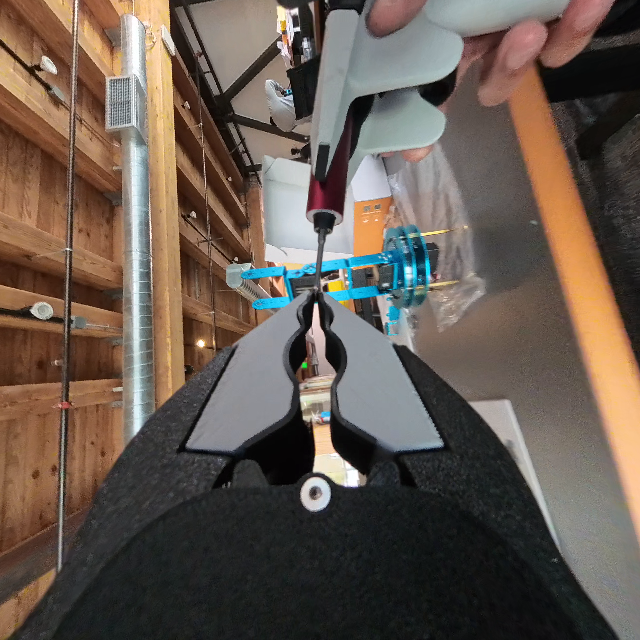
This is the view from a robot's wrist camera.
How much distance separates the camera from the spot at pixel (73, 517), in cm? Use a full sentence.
From the lens, the spot at pixel (73, 517) is about 226.8 centimetres away.
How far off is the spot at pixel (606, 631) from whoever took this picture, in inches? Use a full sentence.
The spot at pixel (606, 631) lies at roughly 1.6 inches from the camera.
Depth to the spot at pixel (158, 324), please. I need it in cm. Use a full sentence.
In this image, the depth of the spot at pixel (158, 324) is roughly 307.9 centimetres.
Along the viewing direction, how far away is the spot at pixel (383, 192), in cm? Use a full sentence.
The distance from the camera to the spot at pixel (383, 192) is 61.8 centimetres.
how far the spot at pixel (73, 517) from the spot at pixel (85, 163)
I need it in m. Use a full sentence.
The direct distance between the spot at pixel (73, 517) and the spot at pixel (85, 163) works out to 3.368 metres.
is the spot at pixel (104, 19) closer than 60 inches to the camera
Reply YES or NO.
NO
